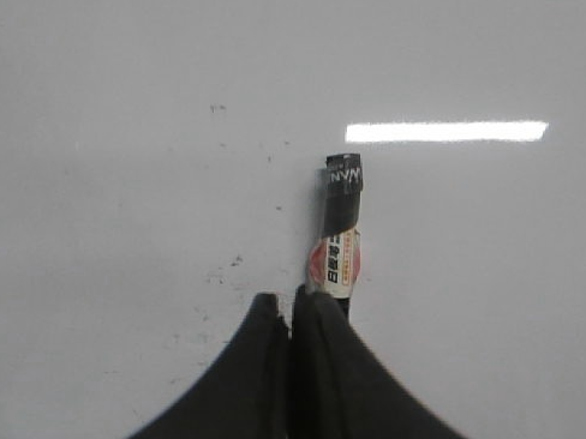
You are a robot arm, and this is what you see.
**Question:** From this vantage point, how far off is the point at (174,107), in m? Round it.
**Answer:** Around 0.34 meters.

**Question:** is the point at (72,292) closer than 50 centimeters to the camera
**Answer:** Yes.

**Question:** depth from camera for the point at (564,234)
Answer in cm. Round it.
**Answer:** Around 35 centimeters.

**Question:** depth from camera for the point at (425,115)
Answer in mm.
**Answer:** Around 339 millimeters.

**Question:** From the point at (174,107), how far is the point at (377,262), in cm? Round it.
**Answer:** Around 15 centimeters.

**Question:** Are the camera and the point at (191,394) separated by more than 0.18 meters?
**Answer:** No.

